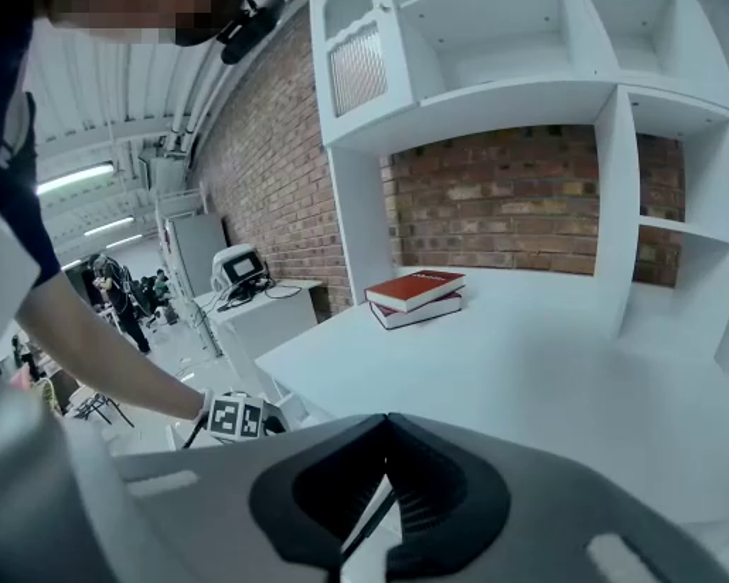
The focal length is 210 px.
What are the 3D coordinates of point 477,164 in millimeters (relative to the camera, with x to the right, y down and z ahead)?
(347, -412, 573)

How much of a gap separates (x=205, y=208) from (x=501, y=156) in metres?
3.10

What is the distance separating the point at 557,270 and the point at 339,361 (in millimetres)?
686

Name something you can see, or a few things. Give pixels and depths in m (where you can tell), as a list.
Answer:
- brick wall (498, 204): 0.573 m
- white desk (568, 362): 0.260 m
- bare forearm (88, 347)

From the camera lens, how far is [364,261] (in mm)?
714

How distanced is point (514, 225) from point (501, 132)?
0.30 m

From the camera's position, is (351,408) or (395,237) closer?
(351,408)

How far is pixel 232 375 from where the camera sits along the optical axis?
68.39 inches

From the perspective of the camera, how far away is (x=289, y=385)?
380 mm

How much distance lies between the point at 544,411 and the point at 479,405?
9.5 centimetres

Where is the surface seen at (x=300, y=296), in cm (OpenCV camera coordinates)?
(-34.7, 2.5, 115.2)

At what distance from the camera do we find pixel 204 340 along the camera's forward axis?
215.8 cm

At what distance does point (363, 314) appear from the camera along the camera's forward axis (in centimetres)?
62.5

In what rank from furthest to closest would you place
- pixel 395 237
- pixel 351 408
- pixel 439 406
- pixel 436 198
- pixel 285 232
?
1. pixel 285 232
2. pixel 395 237
3. pixel 436 198
4. pixel 351 408
5. pixel 439 406

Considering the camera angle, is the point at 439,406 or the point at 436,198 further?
the point at 436,198

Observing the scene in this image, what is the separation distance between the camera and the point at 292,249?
4.591 ft

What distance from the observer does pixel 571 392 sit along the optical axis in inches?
8.22

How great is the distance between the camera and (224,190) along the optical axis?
1.90m
